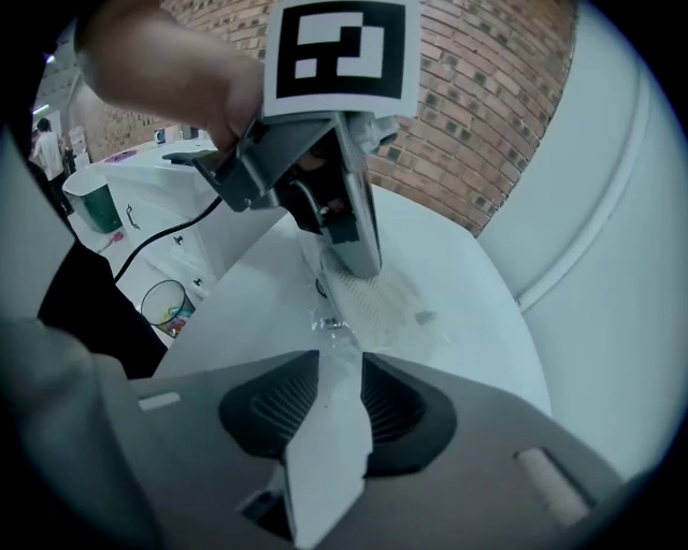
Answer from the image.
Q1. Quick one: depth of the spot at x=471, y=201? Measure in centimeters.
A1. around 54.7 centimeters

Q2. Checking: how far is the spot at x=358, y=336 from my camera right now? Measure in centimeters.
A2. around 13.3 centimeters

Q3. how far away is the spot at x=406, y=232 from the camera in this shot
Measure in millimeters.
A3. around 349 millimeters

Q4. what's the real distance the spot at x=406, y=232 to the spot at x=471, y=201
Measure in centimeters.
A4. around 49.4 centimeters

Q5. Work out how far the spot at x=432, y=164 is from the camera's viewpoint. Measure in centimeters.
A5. around 50.7 centimeters

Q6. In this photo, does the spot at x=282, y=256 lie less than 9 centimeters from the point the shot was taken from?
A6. nope

